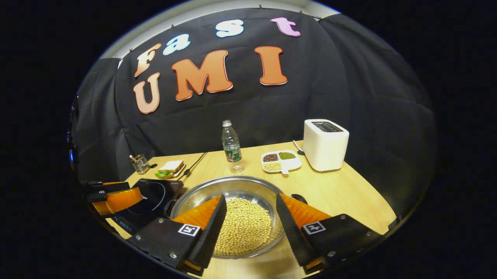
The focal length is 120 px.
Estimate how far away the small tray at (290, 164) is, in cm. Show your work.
Actual size ~ 15.8 cm
Edges: (261, 162), (301, 162)
Size in pixels = 301 - 261 = 40 px
Depth = focal length * actual size / size in pixels = 120 * 15.8 / 40 = 47.4 cm
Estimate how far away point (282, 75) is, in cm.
60.7
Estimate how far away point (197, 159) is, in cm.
62.0
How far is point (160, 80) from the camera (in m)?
0.590
